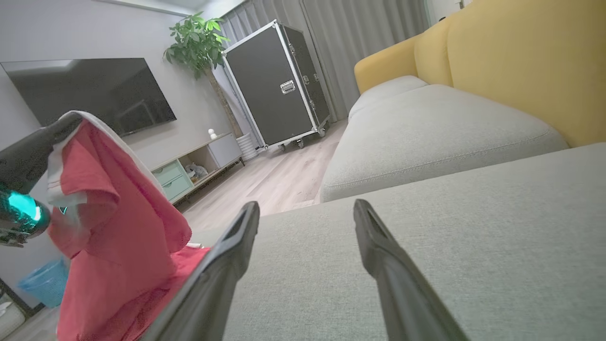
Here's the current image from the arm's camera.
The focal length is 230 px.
How far is the garment at (118, 237) to the black flight case at (280, 89)?
A) 170.6 centimetres
B) 254.5 centimetres
=> B
Estimate depth: the garment at (118, 237).
A) 25.6 centimetres
B) 40.8 centimetres
=> A
Is the spot at pixel (520, 202) farther from the camera than the spot at pixel (301, 123), or is it the other way around?
A) the spot at pixel (520, 202)
B) the spot at pixel (301, 123)
=> B
What's the depth of the black flight case at (280, 89) in this frame?
A) 125.4 centimetres
B) 253.1 centimetres
C) 1029.8 centimetres
D) 510.5 centimetres
=> B
Determine the distance from the spot at pixel (520, 202) to the spot at pixel (223, 267).
A) 16.0 centimetres
B) 7.9 centimetres
C) 32.4 centimetres
=> C
